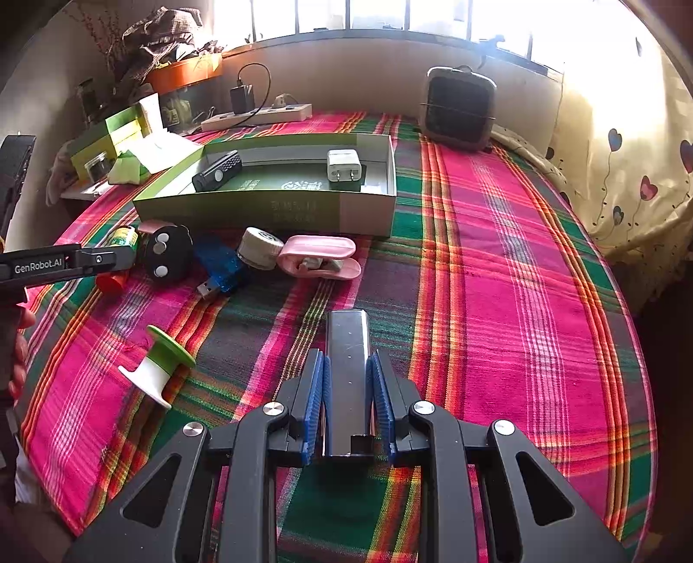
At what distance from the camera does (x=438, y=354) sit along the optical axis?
0.431 ft

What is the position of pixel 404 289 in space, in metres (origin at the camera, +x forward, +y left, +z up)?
(0.161, -0.037, 0.001)

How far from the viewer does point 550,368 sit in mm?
120

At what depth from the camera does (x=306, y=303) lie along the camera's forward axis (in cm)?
15.5

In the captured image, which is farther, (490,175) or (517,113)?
(517,113)

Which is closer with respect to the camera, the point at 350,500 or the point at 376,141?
the point at 350,500

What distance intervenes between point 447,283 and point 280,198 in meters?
0.128

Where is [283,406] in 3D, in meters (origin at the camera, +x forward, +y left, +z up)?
(0.080, 0.020, -0.038)

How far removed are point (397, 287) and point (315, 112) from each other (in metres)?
0.547

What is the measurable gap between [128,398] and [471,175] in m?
0.393

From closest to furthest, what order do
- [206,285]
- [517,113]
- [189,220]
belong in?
[206,285]
[189,220]
[517,113]

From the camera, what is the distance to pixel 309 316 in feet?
0.488

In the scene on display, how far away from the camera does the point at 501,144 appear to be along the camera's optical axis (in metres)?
0.412

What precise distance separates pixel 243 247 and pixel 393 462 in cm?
14.2

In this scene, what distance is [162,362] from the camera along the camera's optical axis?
0.350 ft

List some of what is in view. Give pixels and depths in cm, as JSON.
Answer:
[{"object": "green tray", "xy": [269, 207], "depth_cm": 18.4}, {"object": "plaid cloth", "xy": [498, 277], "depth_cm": 16.7}, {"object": "flat metal bar", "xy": [348, 381], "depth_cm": 11.0}, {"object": "pink clip", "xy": [321, 258], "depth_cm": 15.0}, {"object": "green-and-white spool", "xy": [158, 366], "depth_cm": 10.4}]

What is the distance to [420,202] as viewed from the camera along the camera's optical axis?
23.0 centimetres

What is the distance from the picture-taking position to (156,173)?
1.066ft
